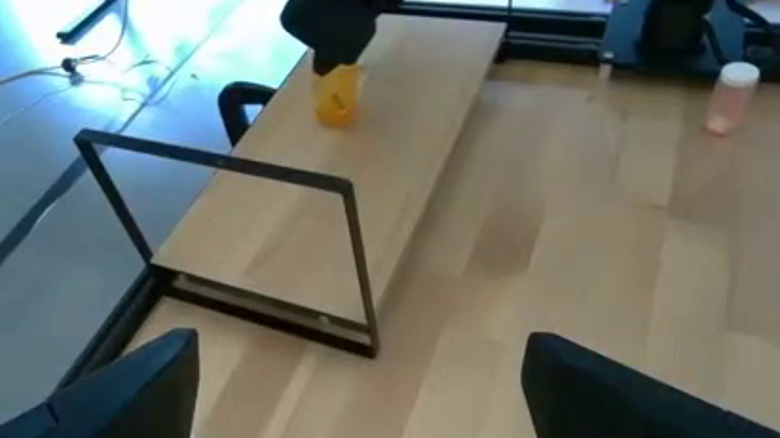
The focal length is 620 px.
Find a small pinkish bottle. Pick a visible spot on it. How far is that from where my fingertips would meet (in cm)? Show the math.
Where the fingertips would meet: at (364, 365), depth: about 11.0 cm
Small pinkish bottle: at (739, 74), depth: about 51.7 cm
Forward = object depth - fingertip depth = 51.7 - 11.0 = 40.7 cm
Right of the fingertips: about 35.7 cm
Down from the fingertips: about -17.5 cm
Distance = sqrt(forward^2 + right^2 + down^2) = sqrt(40.7^2 + 35.7^2 + (-17.5)^2) = 56.9 cm
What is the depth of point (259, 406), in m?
0.460
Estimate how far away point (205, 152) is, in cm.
37.5
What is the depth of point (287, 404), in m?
0.457
